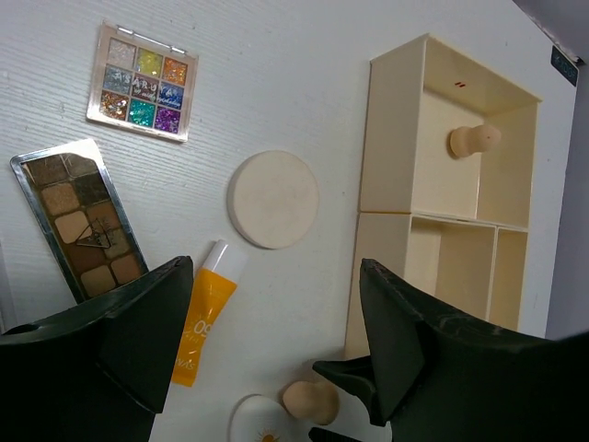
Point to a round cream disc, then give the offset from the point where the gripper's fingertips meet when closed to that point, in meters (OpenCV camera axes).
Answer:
(273, 199), offset (-0.007, -0.039, 0.175)

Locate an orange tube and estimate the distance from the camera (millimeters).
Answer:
(207,313), 276 millimeters

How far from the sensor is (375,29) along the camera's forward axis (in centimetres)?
39.1

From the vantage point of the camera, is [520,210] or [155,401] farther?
[520,210]

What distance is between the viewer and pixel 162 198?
0.926 ft

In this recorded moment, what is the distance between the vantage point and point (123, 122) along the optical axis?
26.2 centimetres

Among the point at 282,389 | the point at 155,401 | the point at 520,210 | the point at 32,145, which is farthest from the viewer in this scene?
the point at 520,210

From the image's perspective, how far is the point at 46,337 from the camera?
2.65 inches

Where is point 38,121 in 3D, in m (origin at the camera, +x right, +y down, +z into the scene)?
(-0.166, -0.069, 0.238)

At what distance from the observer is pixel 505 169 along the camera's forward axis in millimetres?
471

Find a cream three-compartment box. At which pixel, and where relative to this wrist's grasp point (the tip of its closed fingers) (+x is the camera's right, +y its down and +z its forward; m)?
(398, 138), offset (0.112, -0.099, 0.197)

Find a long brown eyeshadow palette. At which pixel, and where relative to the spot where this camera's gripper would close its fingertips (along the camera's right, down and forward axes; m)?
(82, 216), offset (-0.138, -0.022, 0.100)

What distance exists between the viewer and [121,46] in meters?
0.259

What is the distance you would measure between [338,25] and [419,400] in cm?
37.3

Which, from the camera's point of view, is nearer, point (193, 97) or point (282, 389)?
point (193, 97)

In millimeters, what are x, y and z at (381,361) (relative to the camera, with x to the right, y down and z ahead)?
(30, 43, 113)

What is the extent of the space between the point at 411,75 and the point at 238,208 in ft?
0.671

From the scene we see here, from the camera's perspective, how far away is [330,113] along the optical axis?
1.195 feet

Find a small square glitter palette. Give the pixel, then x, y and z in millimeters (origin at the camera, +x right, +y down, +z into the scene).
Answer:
(140, 81), at (-109, -106, 266)

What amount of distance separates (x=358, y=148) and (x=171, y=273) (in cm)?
30.2

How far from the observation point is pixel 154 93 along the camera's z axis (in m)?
0.271

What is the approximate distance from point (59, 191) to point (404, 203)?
27.7 centimetres
